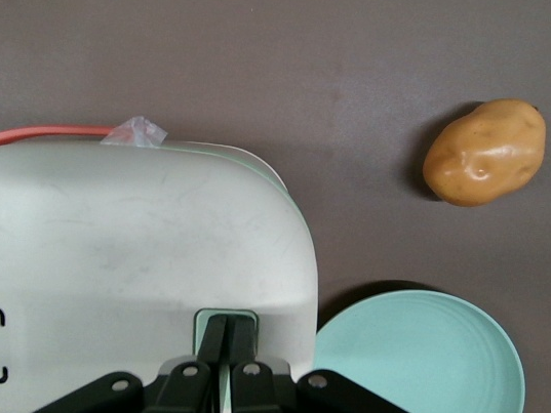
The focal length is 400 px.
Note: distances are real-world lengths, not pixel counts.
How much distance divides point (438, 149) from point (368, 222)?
8.3cm

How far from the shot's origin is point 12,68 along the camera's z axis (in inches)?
12.34

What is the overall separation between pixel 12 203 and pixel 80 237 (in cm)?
3.0

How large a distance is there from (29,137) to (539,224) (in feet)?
1.248

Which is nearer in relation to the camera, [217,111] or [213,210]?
[213,210]

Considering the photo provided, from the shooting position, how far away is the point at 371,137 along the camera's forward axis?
0.327m

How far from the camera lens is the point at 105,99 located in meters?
0.319

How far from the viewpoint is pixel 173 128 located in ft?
1.063

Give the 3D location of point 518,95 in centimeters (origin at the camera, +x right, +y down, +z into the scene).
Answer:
(19.6, -9.0, 32.2)

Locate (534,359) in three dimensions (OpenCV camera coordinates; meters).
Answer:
(0.232, 0.138, 0.365)

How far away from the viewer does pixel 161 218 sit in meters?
0.151

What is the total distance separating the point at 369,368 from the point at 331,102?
0.236 meters

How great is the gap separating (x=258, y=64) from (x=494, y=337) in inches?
11.98

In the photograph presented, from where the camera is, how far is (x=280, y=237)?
0.158 metres

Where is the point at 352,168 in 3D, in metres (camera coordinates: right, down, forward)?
(0.064, -0.032, 0.332)

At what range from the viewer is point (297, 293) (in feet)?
0.531

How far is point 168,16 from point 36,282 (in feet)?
0.785

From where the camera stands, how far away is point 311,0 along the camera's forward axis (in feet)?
1.004

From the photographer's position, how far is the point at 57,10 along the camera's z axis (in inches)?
12.02

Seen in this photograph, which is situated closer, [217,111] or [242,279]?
[242,279]

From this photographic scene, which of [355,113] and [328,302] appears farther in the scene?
[328,302]
